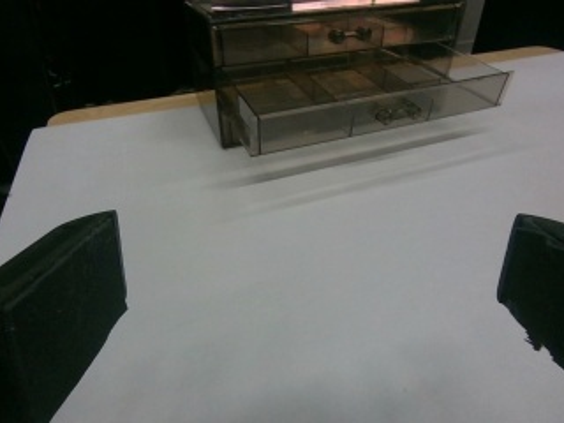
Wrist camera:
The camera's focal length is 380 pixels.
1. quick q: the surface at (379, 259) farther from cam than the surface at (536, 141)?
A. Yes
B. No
B.
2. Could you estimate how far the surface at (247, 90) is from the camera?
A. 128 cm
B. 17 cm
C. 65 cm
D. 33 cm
D.
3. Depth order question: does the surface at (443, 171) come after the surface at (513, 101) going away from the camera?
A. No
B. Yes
A.
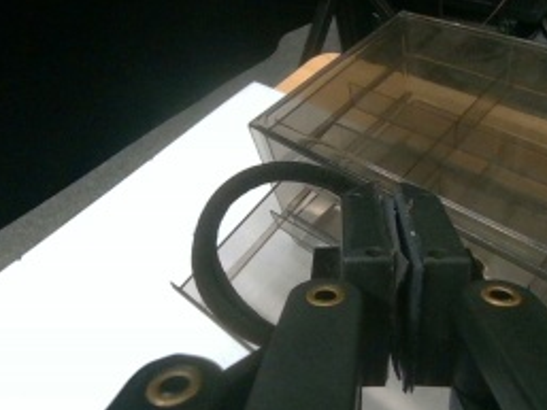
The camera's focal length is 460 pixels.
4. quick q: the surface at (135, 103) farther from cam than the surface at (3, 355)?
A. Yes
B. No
A.
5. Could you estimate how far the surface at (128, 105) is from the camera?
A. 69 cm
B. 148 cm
B.
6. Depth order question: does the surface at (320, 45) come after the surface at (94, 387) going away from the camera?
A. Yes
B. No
A.
